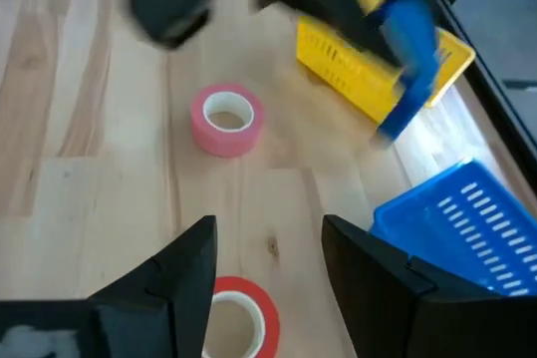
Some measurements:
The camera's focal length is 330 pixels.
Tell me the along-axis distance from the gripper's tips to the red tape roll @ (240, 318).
Approx. 7.6 cm.

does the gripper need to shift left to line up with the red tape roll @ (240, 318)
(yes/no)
yes

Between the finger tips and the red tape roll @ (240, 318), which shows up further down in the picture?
The red tape roll @ (240, 318).

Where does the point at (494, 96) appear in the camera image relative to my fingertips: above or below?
Above.

